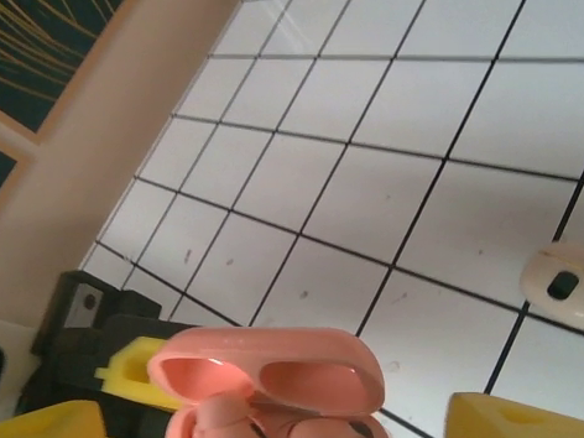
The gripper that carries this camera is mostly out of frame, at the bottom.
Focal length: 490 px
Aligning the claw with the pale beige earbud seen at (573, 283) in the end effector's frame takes 7.1 inches to the right and 3.0 inches down.
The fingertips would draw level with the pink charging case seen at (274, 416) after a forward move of 0.9 inches.
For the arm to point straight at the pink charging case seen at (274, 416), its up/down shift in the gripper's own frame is 0.8 inches down.
